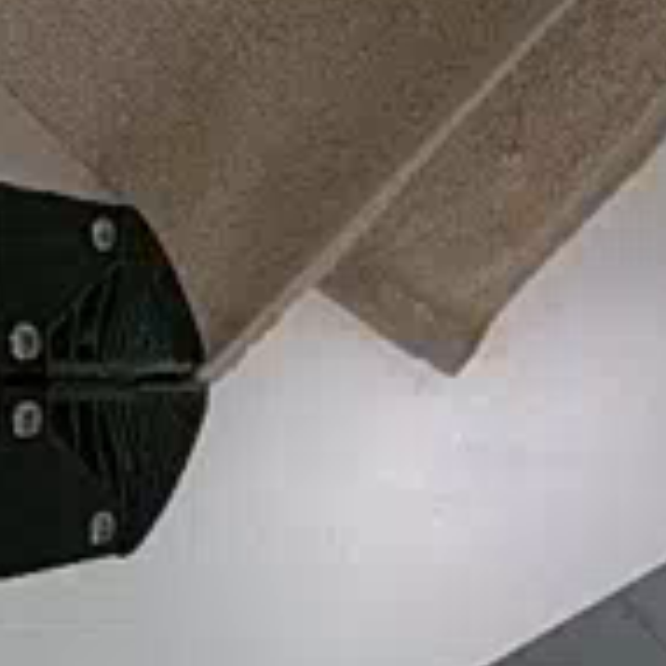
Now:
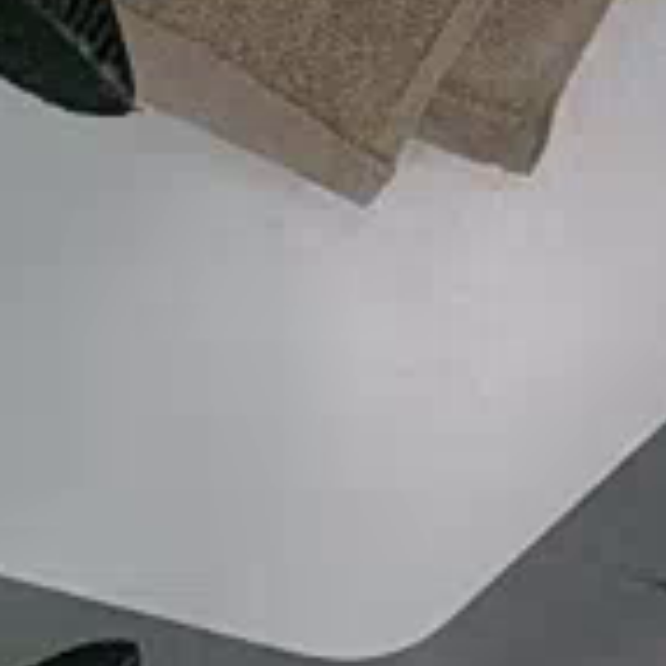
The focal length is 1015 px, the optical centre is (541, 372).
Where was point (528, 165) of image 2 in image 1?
[455, 368]
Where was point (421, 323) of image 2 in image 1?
[321, 484]
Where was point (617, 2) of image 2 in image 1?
[562, 249]
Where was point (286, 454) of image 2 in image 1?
[159, 575]
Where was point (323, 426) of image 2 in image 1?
[202, 557]
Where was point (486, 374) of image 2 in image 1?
[370, 549]
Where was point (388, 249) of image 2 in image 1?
[308, 408]
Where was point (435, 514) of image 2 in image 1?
out of view
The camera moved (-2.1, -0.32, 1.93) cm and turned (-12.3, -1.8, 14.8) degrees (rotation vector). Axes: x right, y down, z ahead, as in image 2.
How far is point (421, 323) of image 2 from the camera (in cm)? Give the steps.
In image 1: (321, 484)
Lens distortion: small
Without the rotation = (321, 484) rotated by (12.3, 1.8, -14.8) degrees = (363, 316)
Disparity in x = 363 - 421 = -58 px
Pixels from centre = 363 - 541 = -178 px
Depth = (focal length * move right - pixels from centre * move ahead) / disparity = (1015 * (-2.1) - (-178) * 1.93) / (-58) = (-2131.5 - (-343.54)) / (-58) = -1787.96 / (-58) = 30.8 cm
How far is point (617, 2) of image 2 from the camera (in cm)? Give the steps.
In image 1: (562, 249)
Lens distortion: small
Without the rotation = (562, 249) rotated by (12.3, 1.8, -14.8) degrees = (533, 15)
Disparity in x = 533 - 617 = -84 px
Pixels from centre = 533 - 541 = -8 px
Depth = (focal length * move right - pixels from centre * move ahead) / disparity = (1015 * (-2.1) - (-8) * 1.93) / (-84) = (-2131.5 - (-15.44)) / (-84) = -2116.06 / (-84) = 25.2 cm
